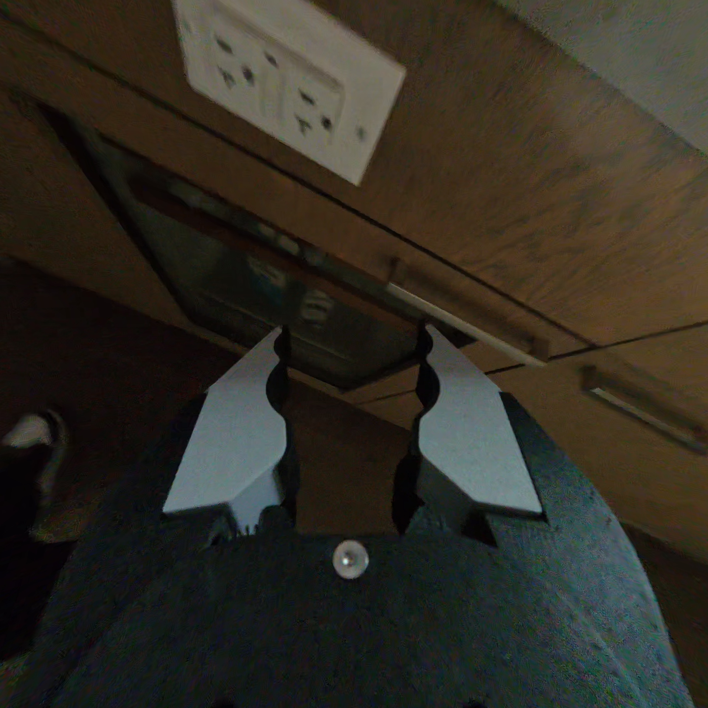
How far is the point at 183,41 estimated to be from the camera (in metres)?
0.156

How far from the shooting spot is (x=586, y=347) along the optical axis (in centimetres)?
27.3

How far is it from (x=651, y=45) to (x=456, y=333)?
0.293 m

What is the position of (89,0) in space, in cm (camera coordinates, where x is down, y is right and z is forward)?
(-18.7, -14.0, 15.8)

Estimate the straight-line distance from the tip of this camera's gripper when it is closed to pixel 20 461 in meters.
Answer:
1.074

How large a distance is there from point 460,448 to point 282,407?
0.996 metres

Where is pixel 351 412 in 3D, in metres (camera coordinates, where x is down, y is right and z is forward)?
(0.214, -0.010, 1.082)

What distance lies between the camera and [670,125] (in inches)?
4.65

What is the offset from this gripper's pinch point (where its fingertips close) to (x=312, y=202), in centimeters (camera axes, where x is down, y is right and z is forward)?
(-10.4, -3.3, 8.1)

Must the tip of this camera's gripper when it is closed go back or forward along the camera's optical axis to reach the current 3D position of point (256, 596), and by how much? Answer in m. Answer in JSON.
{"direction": "back", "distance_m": 0.107}

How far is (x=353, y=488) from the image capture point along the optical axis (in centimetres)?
102.3

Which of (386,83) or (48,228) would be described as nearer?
(386,83)

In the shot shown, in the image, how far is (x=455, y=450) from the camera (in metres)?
0.073

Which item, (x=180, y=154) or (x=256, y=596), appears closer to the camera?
(x=256, y=596)

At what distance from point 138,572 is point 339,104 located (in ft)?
0.650

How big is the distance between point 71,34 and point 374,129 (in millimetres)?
194

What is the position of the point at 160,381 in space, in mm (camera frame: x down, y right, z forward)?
(85, -608, 934)

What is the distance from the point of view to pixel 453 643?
0.134ft

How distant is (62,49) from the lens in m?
0.190

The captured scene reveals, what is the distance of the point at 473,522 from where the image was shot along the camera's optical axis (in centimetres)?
6.3

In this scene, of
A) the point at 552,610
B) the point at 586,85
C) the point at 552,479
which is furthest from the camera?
the point at 586,85

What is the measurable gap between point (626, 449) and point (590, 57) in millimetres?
545

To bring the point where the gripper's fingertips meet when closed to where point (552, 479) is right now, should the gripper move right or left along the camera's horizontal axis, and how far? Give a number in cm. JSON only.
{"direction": "right", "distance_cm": 4.4}

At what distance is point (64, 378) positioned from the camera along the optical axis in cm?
86.8

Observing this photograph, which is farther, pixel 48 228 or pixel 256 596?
pixel 48 228

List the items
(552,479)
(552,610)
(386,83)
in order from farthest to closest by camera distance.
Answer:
(386,83) → (552,479) → (552,610)

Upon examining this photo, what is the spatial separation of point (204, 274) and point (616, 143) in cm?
63.1
